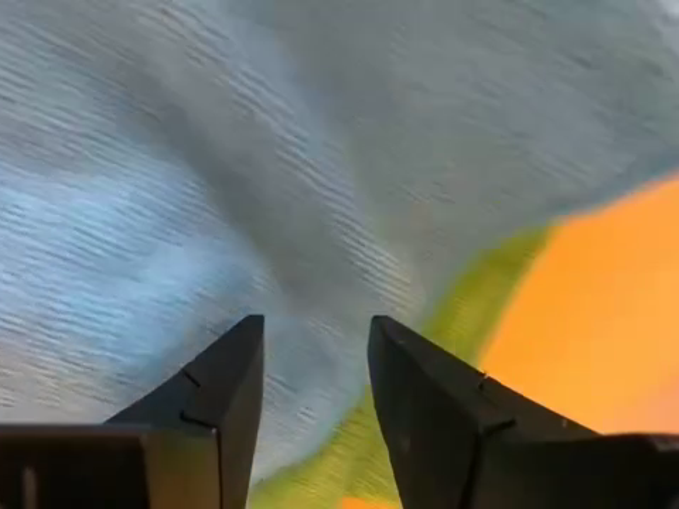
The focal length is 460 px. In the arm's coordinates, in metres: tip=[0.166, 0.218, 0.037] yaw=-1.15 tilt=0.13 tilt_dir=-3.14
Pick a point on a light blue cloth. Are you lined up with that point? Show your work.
Light blue cloth: pixel (105, 184)
Going straight down, the gripper lands at: (319, 310)
Error right in the picture ≈ -0.049 m
Error up in the picture ≈ 0.036 m
Picture right, in the arm's axes = (cos(yaw), sin(yaw)) = (cos(-1.15), sin(-1.15)) = (0.408, -0.913)
Picture up, in the arm's axes = (-sin(yaw), cos(yaw)) = (0.913, 0.408)
Move = error right · picture right + error up · picture up = -0.049 · (0.408, -0.913) + 0.036 · (0.913, 0.408) = (0.013, 0.059) m
New position = tip + move = (0.166, 0.218) + (0.013, 0.059) = (0.179, 0.277) m
Distance to move = √(0.013² + 0.059²) = 0.060 m
Lined up (within 0.02 m)? 0.060 ≥ 0.02, so no
